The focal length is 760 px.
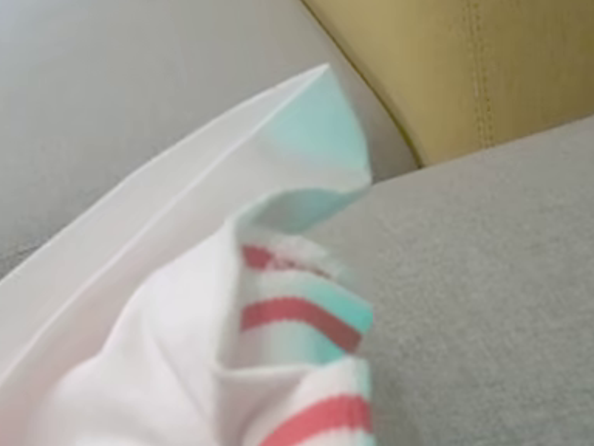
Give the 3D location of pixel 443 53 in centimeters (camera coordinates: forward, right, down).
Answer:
(51.8, 9.1, -10.2)

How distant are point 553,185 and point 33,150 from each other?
443 mm

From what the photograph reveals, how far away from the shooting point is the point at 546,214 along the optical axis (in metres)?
0.303

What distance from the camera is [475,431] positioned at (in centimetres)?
20.4

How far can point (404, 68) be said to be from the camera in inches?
22.96

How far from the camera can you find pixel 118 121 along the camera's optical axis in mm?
639

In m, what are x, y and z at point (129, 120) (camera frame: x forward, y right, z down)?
(0.637, -0.133, -0.079)

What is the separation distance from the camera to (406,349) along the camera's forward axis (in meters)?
0.244

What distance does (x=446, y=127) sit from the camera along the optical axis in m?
0.554

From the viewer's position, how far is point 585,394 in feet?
0.678

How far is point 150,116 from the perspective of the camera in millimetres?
632

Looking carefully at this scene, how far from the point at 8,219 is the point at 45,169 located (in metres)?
0.053

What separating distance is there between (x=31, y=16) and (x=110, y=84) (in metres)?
0.534

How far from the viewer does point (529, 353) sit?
22.8 centimetres

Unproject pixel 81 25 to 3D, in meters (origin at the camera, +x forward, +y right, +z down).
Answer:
(0.975, -0.256, -0.227)
